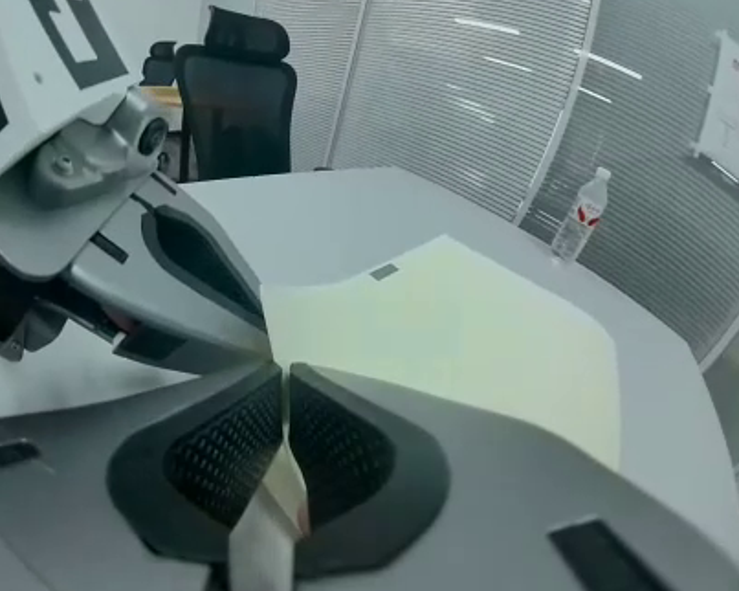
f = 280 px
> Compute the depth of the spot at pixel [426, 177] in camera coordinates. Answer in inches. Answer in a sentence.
I'd estimate 50.9 in.
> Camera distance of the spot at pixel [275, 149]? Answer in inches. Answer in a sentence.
The depth is 35.6 in.
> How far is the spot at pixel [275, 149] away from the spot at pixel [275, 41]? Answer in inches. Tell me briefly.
Estimated: 15.9 in.
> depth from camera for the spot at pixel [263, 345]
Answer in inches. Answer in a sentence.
It's about 4.6 in away.
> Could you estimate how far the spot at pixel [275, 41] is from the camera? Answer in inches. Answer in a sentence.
It's roughly 25.7 in from the lens.
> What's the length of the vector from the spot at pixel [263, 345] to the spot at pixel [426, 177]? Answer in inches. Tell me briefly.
Just about 53.4 in.
